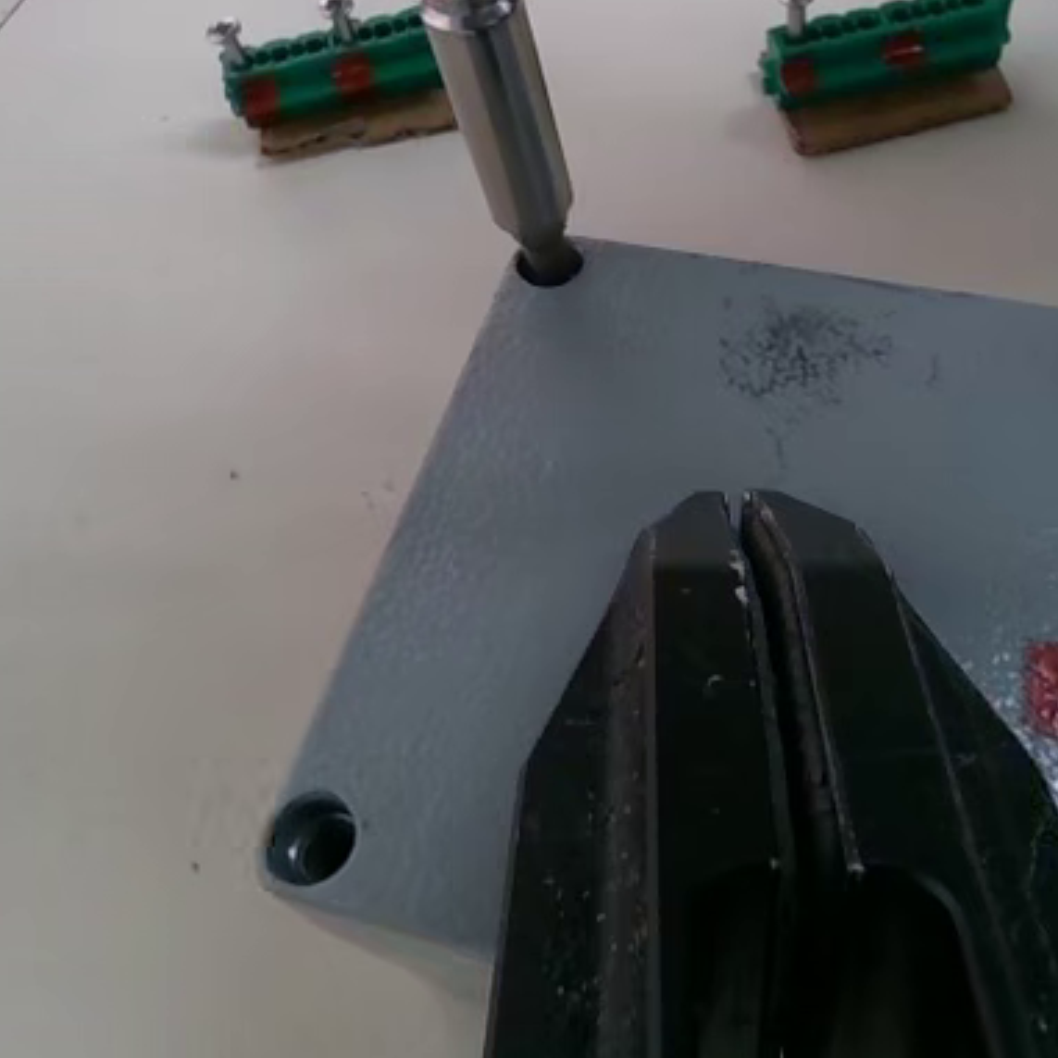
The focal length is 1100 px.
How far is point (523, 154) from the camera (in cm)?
11.3
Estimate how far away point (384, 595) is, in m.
0.107
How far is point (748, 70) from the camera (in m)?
0.232
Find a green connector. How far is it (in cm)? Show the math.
Location: (928, 37)
Edge pixels: (762, 78), (1009, 14)
Size in pixels = sqrt((1009 - 762)**2 + (78 - 14)**2) = 255 px
Actual size ~ 4.8 cm
Distance = focal length * actual size / size in pixels = 1100 * 4.8 / 255 = 20.7 cm
